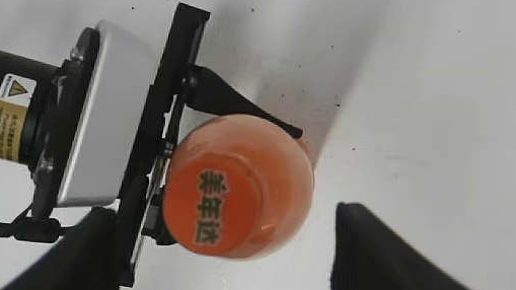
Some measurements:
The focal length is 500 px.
Fingertips to the label seen at 16,90: how far? Answer in a sentence.
=> From the end effector fingertips to the label seen at 16,90 it is 6.6 in.
